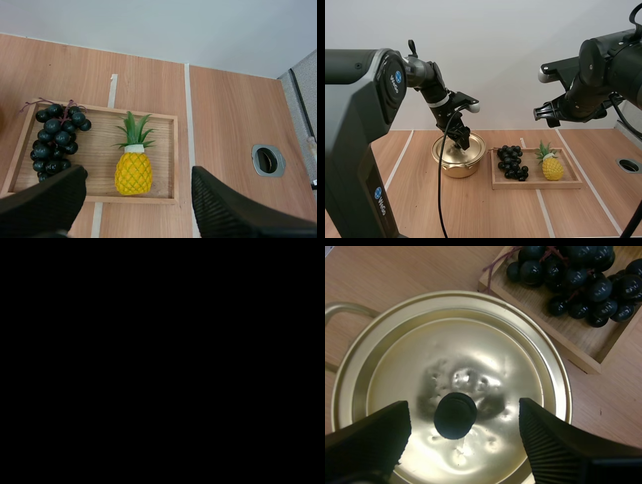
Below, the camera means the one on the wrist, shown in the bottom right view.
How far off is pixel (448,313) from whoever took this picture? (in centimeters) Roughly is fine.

Roughly 14 centimeters from the viewpoint.

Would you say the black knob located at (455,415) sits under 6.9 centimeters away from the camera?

no

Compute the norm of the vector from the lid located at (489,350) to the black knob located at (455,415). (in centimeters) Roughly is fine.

About 5 centimeters apart.

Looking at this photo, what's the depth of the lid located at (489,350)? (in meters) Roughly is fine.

Maybe 0.14 meters.

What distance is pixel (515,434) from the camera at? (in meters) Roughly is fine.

Somewhere near 0.14 meters.

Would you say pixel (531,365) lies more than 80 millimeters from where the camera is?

yes

